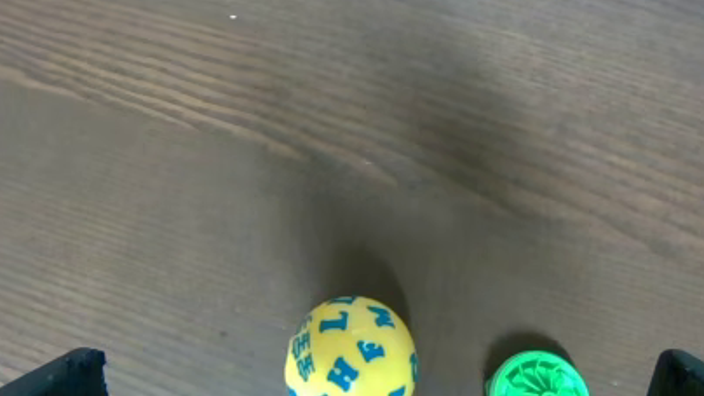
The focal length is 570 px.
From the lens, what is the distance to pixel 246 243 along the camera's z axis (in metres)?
0.34

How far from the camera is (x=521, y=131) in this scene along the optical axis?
1.223ft

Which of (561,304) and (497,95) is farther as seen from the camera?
(497,95)

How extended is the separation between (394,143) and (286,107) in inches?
3.00

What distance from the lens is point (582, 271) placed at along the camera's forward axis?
33.8 cm

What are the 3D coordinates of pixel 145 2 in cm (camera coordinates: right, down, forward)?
(-14.9, -14.1, 40.9)

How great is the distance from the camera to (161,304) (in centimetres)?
32.9

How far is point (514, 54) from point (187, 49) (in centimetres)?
23.0

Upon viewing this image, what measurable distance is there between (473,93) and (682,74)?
0.503ft

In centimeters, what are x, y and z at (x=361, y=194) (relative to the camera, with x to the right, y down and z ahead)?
(0.6, -0.2, 35.5)

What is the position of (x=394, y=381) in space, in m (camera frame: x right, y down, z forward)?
(0.020, 0.083, 0.260)

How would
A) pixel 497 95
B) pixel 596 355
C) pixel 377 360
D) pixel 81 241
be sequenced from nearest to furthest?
pixel 377 360 → pixel 596 355 → pixel 81 241 → pixel 497 95

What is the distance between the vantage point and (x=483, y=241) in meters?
0.34

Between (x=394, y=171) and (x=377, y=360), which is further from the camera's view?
(x=394, y=171)

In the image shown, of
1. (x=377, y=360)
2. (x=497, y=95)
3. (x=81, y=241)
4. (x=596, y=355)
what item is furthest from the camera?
(x=497, y=95)

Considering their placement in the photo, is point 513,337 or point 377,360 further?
point 513,337

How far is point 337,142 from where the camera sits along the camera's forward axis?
0.37 metres

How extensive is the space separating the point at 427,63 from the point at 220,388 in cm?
24.6

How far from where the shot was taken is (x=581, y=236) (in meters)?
0.35

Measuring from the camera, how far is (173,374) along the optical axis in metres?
0.32

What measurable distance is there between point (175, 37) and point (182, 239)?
5.88 inches

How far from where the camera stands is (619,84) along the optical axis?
387 millimetres

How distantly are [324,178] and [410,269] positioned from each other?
78mm
